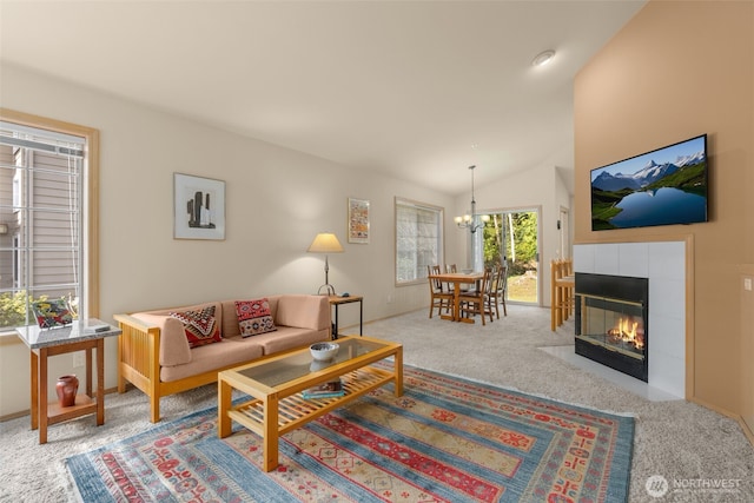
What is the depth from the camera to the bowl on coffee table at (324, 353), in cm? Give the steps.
Opposite edges: (309, 349), (339, 347)
Real span parallel to the image plane ≈ 20.7 cm
Apparent span = √((339 − 309)² + (349 − 347)²) = 30 px
Focal length ≈ 350 px
Depth = focal length × real span ÷ apparent span = 350 × 20.7 ÷ 30 = 241.5 cm
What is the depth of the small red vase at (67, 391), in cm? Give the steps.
Opposite edges: (66, 375), (66, 407)
Real span parallel to the image plane ≈ 21.0 cm
Apparent span = 407 − 375 = 32 px
Depth = focal length × real span ÷ apparent span = 350 × 21.0 ÷ 32 = 229.7 cm
